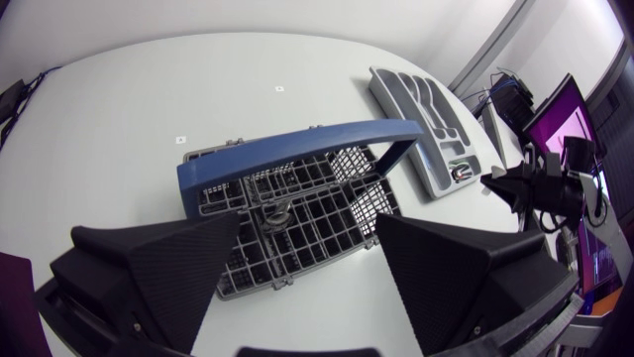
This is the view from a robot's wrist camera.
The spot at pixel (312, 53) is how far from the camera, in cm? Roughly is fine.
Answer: 58 centimetres
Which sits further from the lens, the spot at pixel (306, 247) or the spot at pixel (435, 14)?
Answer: the spot at pixel (435, 14)
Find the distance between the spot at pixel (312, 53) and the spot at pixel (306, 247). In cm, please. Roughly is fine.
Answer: 55 centimetres
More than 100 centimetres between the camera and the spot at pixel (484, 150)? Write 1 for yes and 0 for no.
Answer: 0
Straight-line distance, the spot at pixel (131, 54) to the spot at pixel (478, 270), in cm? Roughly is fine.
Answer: 70 centimetres
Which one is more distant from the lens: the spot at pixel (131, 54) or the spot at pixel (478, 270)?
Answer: the spot at pixel (131, 54)
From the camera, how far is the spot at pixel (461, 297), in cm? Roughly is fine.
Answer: 4 centimetres
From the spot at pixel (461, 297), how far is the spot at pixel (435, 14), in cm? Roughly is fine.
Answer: 101 centimetres
